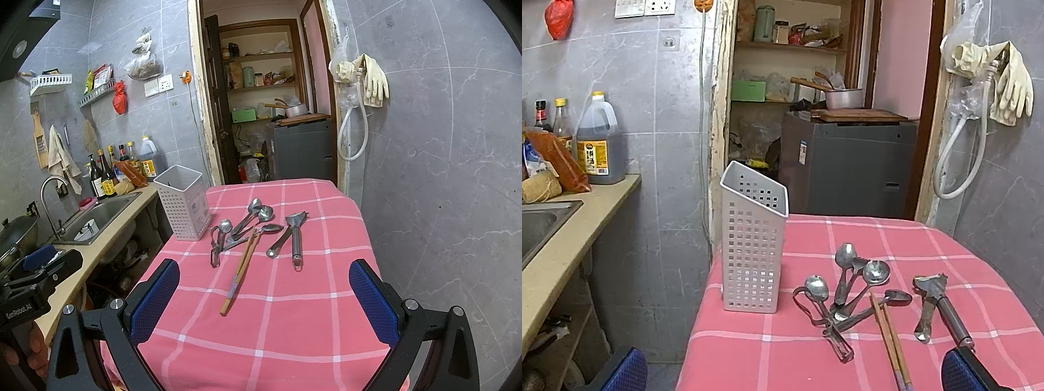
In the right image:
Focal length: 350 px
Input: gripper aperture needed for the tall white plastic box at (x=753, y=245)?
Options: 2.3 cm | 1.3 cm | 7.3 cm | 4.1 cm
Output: 7.3 cm
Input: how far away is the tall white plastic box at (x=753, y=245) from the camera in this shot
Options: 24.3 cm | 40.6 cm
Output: 40.6 cm
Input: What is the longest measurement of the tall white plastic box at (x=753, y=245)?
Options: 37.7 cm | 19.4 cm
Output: 19.4 cm
